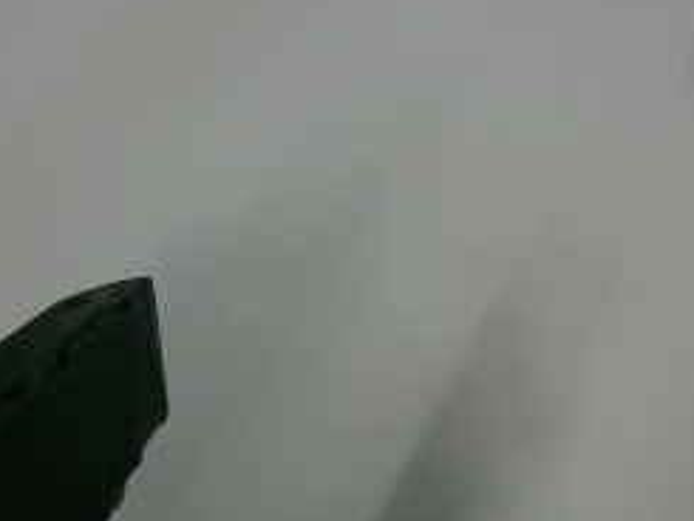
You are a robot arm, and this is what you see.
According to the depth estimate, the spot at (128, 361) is 3.2 in from the camera.
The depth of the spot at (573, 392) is 7.3 in.
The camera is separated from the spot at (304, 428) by 7.2 in.
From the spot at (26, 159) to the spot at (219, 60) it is 3.1 in.
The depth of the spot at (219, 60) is 9.8 in.
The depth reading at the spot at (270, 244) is 8.3 in.
